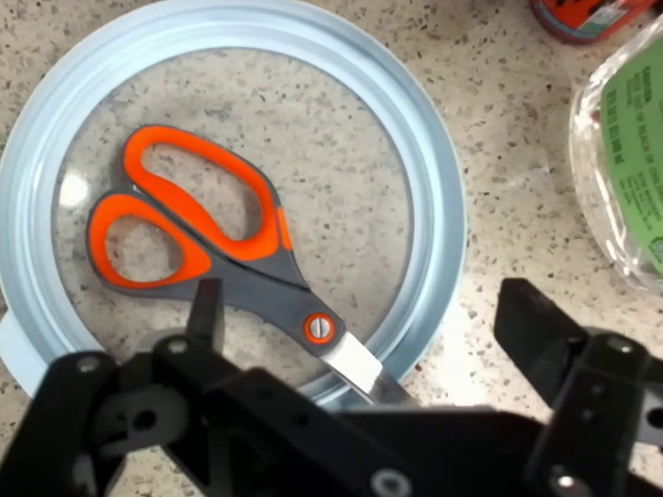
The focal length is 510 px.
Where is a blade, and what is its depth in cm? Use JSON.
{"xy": [350, 359], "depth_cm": 20.1}
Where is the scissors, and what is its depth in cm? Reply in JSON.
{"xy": [252, 263], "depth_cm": 20.5}
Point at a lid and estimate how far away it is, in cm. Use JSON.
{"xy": [257, 74], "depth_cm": 22.5}
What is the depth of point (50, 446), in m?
0.08
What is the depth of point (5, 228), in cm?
20.6
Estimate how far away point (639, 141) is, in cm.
18.3
